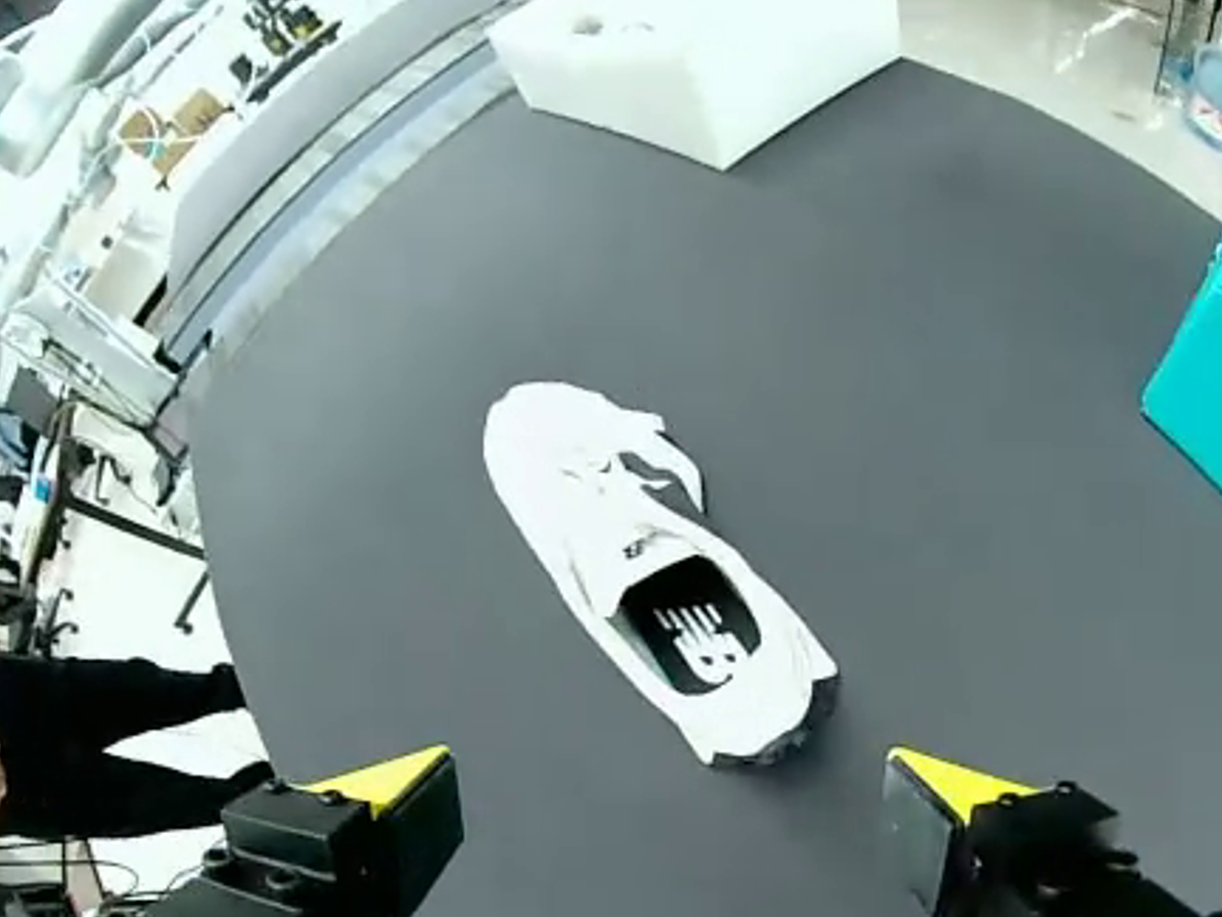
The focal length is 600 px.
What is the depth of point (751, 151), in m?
0.47
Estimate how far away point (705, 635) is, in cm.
31.9
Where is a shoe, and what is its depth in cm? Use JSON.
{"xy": [603, 496], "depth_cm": 29.9}
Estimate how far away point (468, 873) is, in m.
0.35
